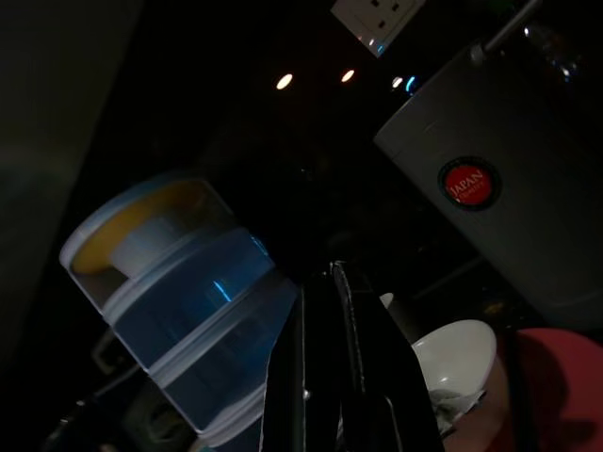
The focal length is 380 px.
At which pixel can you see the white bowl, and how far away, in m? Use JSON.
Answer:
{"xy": [455, 350], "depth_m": 0.334}

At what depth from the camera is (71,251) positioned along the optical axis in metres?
0.550

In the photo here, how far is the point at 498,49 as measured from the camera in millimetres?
290

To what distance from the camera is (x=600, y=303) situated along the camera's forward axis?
0.292 metres

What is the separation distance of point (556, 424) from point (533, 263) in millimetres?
119

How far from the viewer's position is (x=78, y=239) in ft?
1.768

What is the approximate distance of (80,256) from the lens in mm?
550

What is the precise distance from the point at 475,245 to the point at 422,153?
95 mm

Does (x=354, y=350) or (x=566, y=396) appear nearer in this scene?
(x=354, y=350)

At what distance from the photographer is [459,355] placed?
0.326 m

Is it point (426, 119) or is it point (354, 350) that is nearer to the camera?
point (354, 350)

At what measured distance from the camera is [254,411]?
17.86 inches

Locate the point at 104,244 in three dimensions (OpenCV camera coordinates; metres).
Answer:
(-0.277, 0.035, 0.539)

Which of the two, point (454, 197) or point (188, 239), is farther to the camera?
point (188, 239)

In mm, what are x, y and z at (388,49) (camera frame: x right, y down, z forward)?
(102, -197, 443)

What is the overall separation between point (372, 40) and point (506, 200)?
10.01 inches

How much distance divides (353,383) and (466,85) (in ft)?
0.962

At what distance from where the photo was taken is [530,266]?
12.16 inches
